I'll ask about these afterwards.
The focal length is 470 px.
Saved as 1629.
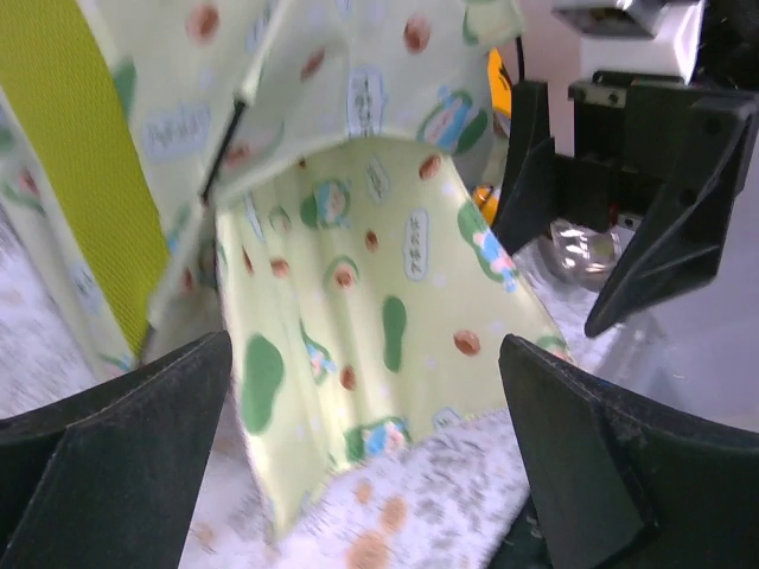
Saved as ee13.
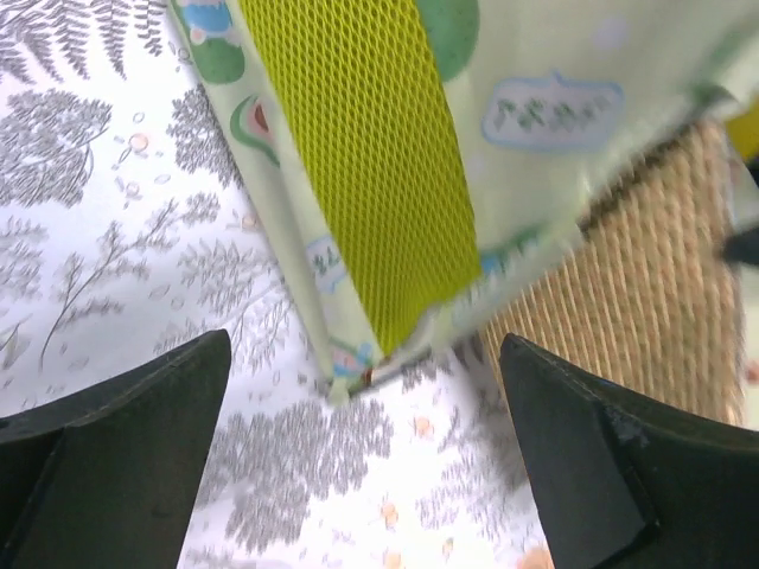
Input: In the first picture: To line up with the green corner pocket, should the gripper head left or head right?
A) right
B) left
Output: B) left
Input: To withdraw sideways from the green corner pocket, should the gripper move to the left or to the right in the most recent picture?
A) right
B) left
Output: A) right
